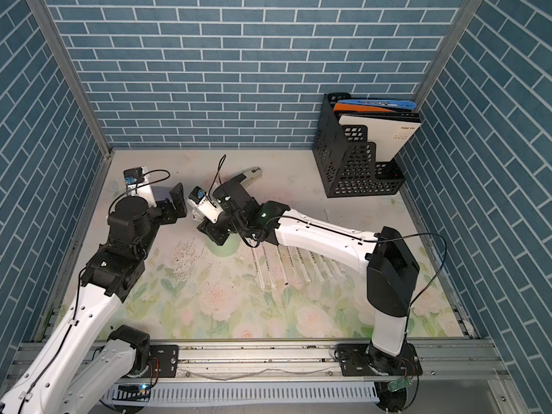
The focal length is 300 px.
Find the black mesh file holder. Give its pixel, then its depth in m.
(346, 164), 0.941 m
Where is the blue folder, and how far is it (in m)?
(391, 104), 0.965 m
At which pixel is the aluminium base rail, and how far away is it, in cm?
(469, 361), 77.2 cm
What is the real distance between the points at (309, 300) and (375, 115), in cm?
59.5
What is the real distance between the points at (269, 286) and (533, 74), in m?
0.822
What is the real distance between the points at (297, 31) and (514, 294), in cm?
89.1
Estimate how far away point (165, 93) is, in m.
1.069
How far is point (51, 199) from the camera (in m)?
0.912
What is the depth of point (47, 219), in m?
0.882
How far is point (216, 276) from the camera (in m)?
0.898
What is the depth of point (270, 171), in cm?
116.6
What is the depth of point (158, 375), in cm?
72.8
